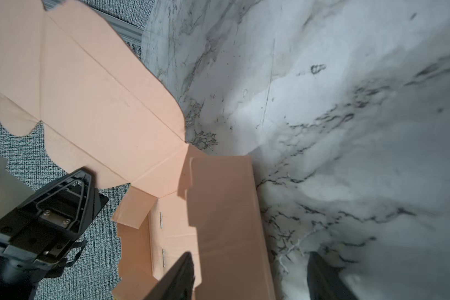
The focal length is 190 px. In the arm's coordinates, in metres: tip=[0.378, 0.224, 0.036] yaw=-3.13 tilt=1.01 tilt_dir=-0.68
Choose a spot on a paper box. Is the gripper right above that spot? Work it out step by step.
Paper box: pixel (73, 80)
Spot straight below the gripper: (286, 253)
Error right in the image ~ -0.091 m
Error up in the image ~ 0.101 m
Image right, in the arm's axes = (cos(yaw), sin(yaw)) = (cos(-3.13), sin(-3.13)) = (-1.000, -0.012)
Image up, in the arm's axes = (-sin(yaw), cos(yaw)) = (0.012, -1.000)
Move = error right * image right + error up * image up = -0.091 * (-1.000, -0.012) + 0.101 * (0.012, -1.000) = (0.092, -0.100) m
New position = tip + move = (0.378, 0.224) + (0.092, -0.100) = (0.470, 0.124) m
Distance to move = sqrt(0.092**2 + (-0.100)**2) = 0.136 m
Lined up (within 0.02 m)? 0.136 >= 0.02, so no
